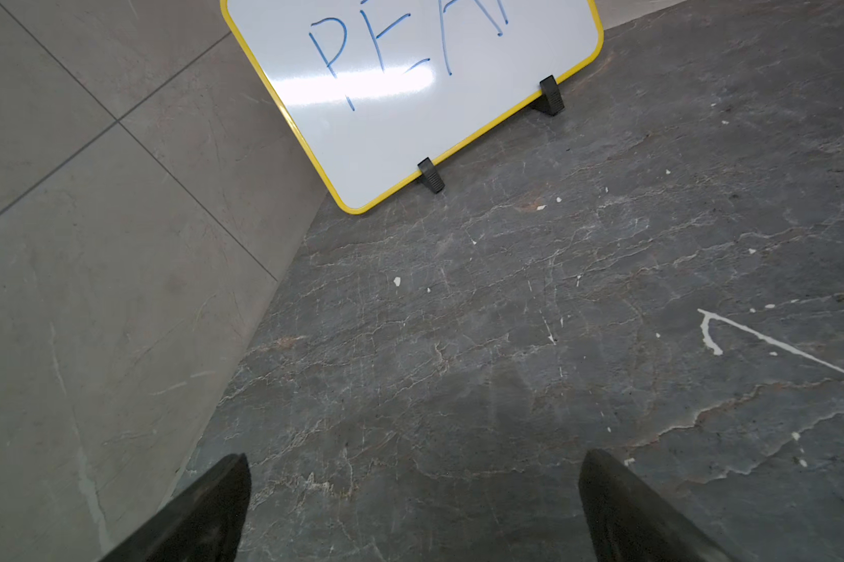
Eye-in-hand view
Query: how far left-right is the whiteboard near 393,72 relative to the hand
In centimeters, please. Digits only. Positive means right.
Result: -1.9
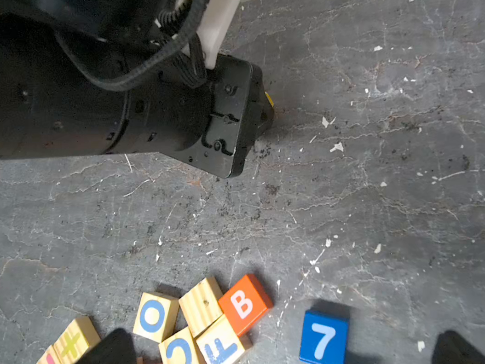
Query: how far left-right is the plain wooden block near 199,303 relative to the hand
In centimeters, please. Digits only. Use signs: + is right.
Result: -7.1
